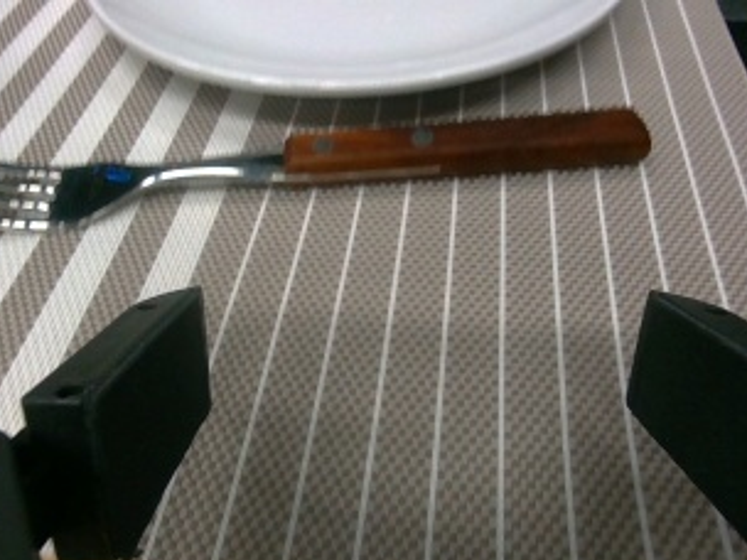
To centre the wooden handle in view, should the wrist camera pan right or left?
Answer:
right
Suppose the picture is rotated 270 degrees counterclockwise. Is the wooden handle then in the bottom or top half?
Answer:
bottom
